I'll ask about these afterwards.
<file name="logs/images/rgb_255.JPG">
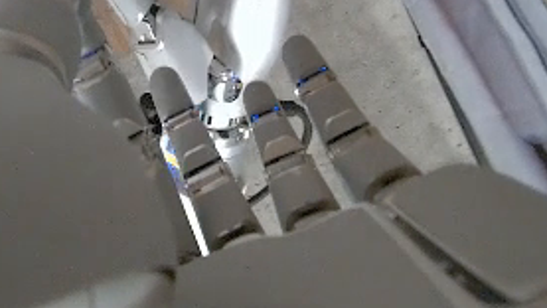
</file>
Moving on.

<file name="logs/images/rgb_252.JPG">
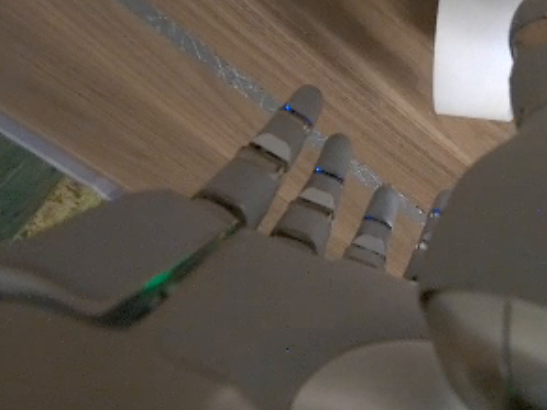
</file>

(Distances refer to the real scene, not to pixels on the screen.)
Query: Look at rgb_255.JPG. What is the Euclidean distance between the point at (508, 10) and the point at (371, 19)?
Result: 0.316 metres
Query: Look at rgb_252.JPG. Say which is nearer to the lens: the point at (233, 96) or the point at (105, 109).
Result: the point at (233, 96)
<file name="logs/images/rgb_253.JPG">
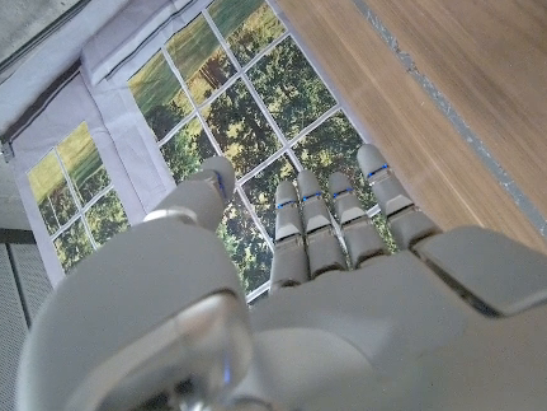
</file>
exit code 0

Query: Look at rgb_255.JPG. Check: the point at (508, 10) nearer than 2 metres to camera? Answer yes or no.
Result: yes
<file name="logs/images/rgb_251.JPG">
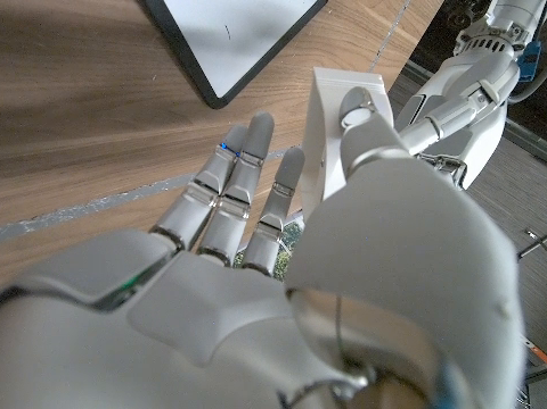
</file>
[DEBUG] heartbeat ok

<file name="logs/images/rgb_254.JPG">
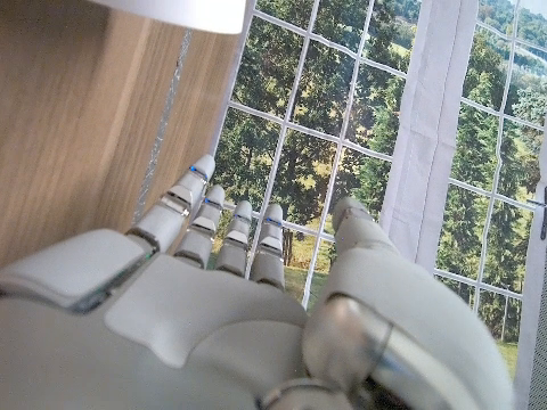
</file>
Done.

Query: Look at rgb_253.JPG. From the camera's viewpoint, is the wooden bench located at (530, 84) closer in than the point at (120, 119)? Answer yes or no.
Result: yes
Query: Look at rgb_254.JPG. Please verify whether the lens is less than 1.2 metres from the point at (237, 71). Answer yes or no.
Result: yes
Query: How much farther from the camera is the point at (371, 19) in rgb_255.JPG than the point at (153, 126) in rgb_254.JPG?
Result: 0.741 metres
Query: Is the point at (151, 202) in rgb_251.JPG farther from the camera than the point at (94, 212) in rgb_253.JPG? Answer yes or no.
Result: no
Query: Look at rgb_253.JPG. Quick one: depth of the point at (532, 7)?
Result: 0.130 metres
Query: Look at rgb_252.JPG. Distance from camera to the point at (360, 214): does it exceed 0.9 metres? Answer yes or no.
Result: no
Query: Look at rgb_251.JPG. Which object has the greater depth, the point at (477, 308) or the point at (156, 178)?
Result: the point at (156, 178)
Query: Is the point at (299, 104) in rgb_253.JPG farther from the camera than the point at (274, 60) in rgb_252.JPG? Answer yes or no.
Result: yes
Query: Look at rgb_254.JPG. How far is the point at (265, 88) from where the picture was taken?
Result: 0.562 metres
